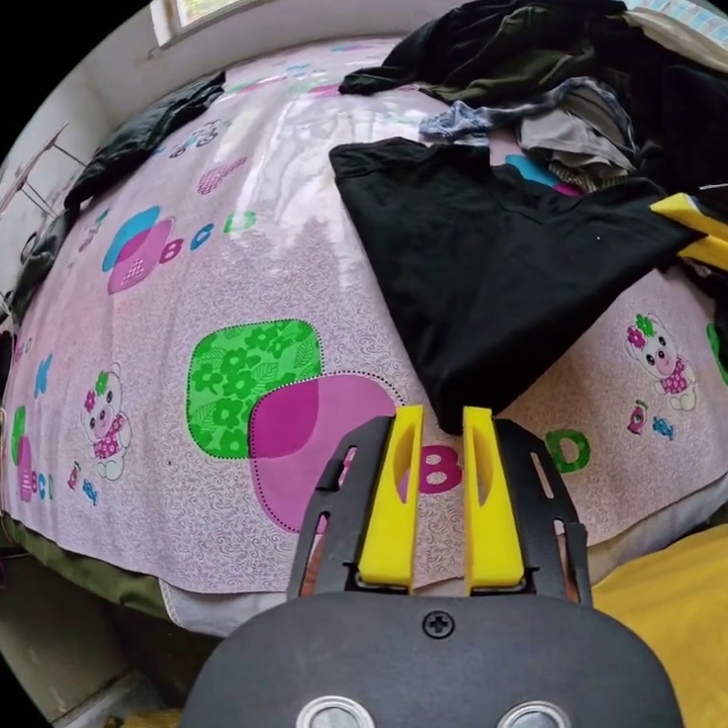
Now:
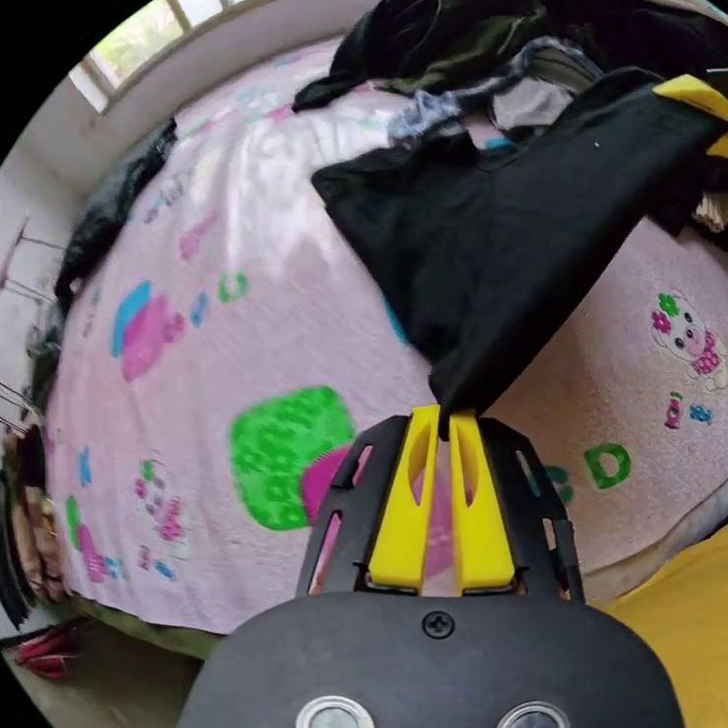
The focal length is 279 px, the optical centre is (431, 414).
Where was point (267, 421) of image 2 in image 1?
[236, 345]
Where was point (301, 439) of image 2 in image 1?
[265, 367]
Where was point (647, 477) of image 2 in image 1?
[605, 471]
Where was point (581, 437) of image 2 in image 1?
[545, 418]
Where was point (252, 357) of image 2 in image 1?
[239, 284]
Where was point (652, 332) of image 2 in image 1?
[625, 344]
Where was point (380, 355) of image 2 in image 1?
[363, 302]
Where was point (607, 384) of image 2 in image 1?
[575, 376]
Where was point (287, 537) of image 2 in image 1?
[223, 466]
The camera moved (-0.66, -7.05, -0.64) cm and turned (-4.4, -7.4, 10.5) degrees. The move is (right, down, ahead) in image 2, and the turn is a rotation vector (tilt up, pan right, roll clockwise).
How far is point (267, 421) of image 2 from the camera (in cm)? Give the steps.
In image 1: (236, 345)
Lens distortion: too large to triangulate
Estimated depth ≈ 29.8 cm
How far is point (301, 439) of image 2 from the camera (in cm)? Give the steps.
In image 1: (265, 367)
Lens distortion: too large to triangulate
Estimated depth ≈ 29.6 cm
